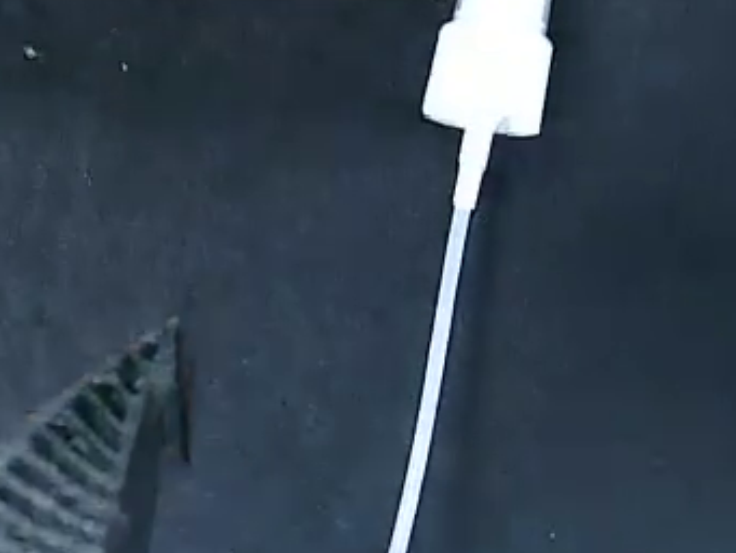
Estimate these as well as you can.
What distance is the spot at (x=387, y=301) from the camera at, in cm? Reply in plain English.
From the lens, the spot at (x=387, y=301) is about 20.7 centimeters away.
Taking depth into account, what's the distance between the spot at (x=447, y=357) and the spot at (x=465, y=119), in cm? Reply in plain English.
A straight line from the spot at (x=447, y=357) to the spot at (x=465, y=119) would be 5.0 centimeters long.
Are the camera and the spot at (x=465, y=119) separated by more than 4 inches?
yes
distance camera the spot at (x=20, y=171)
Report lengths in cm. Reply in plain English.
Measured from the camera, the spot at (x=20, y=171) is 20.6 centimeters away.
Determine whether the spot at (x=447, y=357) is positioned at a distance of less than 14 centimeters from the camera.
no
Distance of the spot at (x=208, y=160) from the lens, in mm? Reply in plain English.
Along the camera's viewing axis, the spot at (x=208, y=160) is 205 millimeters out.
